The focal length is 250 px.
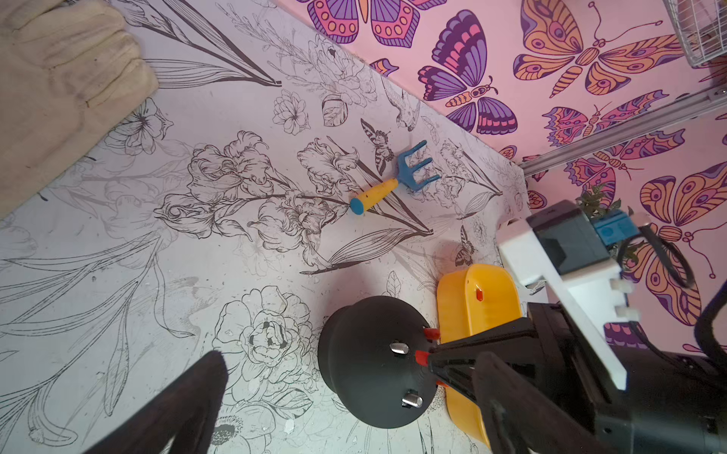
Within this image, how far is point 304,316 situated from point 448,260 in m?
0.303

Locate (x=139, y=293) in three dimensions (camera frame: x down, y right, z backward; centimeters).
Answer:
(5.8, -18.5, -22.3)

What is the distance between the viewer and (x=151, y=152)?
0.830 feet

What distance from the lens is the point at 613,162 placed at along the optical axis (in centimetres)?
68.0

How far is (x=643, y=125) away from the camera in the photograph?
624 millimetres

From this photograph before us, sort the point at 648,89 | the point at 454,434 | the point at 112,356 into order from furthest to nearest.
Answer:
the point at 648,89
the point at 454,434
the point at 112,356

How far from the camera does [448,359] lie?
19.5cm

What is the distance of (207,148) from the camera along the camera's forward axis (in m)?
0.284

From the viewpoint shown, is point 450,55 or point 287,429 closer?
point 287,429

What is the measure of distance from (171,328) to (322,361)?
0.155 meters

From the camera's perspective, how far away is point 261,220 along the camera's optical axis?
299 mm

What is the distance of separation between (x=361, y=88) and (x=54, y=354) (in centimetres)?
47.9

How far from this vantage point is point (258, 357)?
0.264 metres

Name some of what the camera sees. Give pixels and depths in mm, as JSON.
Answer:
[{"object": "beige glove", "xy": [59, 78], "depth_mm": 219}, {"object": "red sleeve", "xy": [422, 357], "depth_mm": 217}]

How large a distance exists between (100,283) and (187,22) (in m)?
0.288

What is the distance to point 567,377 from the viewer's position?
0.150 m

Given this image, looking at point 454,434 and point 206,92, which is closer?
point 206,92

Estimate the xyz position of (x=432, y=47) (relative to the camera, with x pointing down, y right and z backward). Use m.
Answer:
(-0.313, 0.156, -0.484)
